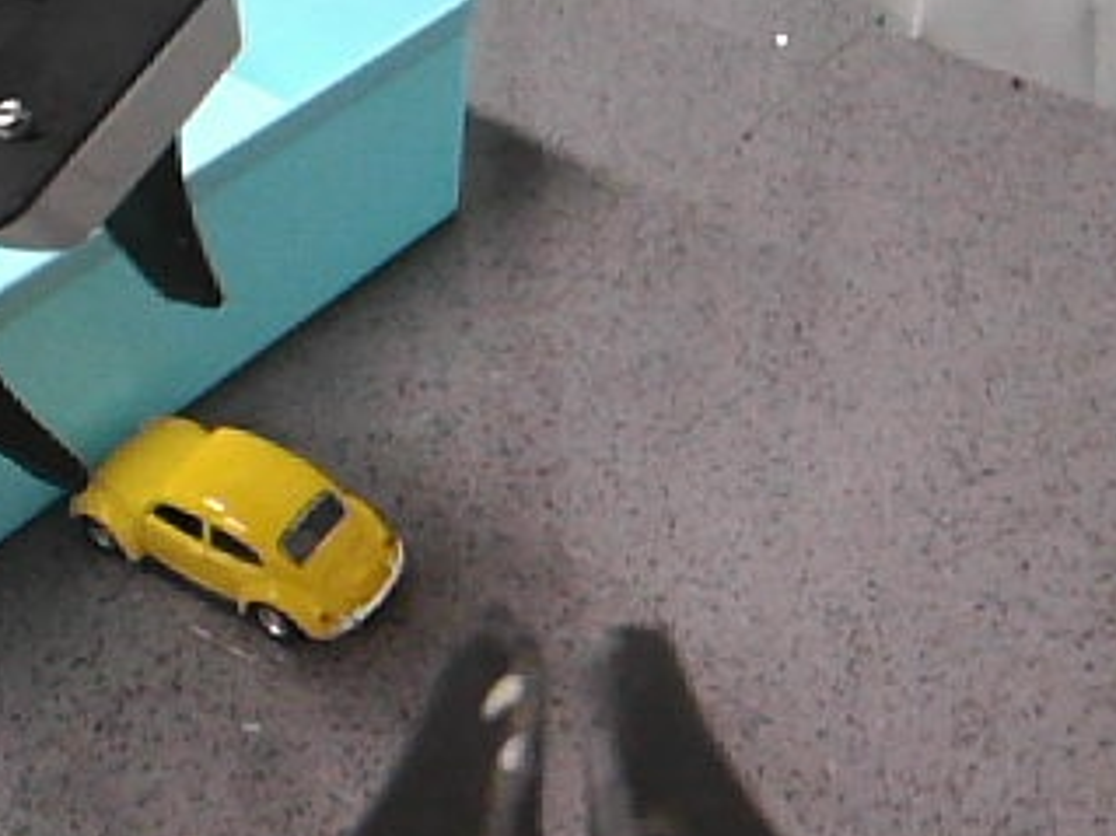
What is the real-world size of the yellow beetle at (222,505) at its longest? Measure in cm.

~10.0 cm

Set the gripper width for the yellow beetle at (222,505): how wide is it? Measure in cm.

~4.8 cm

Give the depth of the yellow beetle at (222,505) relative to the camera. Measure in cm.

~50.8 cm

